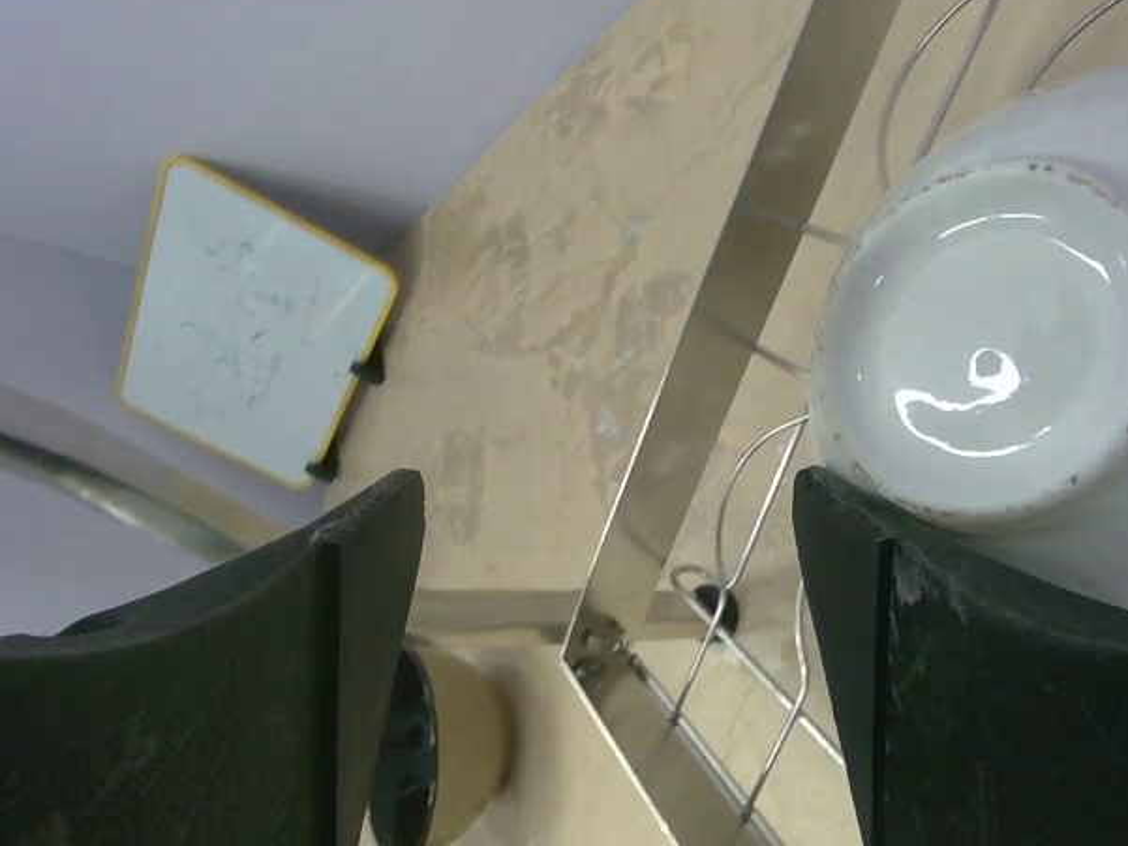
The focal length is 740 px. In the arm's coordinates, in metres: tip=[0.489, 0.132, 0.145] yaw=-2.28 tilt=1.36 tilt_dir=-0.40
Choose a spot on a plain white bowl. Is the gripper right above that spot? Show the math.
Plain white bowl: pixel (976, 349)
Spot straight below the gripper: (965, 531)
Gap right in the picture ≈ 0.075 m
Gap up in the picture ≈ 0.006 m
Picture right, in the arm's axes = (cos(yaw), sin(yaw)) = (cos(-2.28), sin(-2.28)) = (-0.651, -0.759)
Picture up, in the arm's axes = (-sin(yaw), cos(yaw)) = (0.759, -0.651)
Move = gap right * picture right + gap up * picture up = 0.075 * (-0.651, -0.759) + 0.006 * (0.759, -0.651) = (-0.044, -0.061) m
New position = tip + move = (0.489, 0.132) + (-0.044, -0.061) = (0.445, 0.071) m
Distance to move = sqrt((-0.044)^2 + (-0.061)^2) = 0.075 m
Lined up (within 0.02 m)? 0.075 >= 0.02, so no
